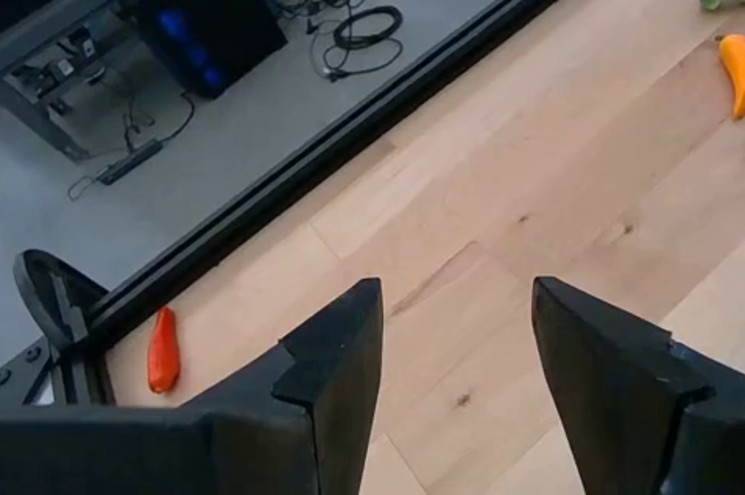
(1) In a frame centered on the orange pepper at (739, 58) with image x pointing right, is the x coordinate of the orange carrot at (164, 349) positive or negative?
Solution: negative
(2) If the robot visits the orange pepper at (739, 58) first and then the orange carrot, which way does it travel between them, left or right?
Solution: left
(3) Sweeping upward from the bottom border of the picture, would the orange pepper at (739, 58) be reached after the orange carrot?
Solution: yes
